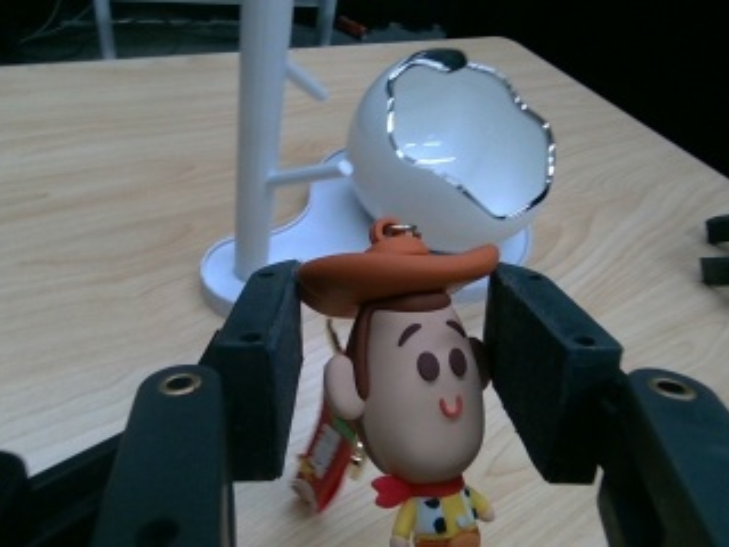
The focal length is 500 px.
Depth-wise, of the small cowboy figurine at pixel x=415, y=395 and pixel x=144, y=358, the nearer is the small cowboy figurine at pixel x=415, y=395.
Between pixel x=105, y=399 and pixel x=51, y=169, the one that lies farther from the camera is pixel x=51, y=169.
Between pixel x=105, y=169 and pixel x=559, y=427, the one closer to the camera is pixel x=559, y=427.
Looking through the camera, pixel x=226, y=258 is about 29.3 centimeters away.
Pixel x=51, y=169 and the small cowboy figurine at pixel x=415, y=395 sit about 34.6 centimeters from each other.
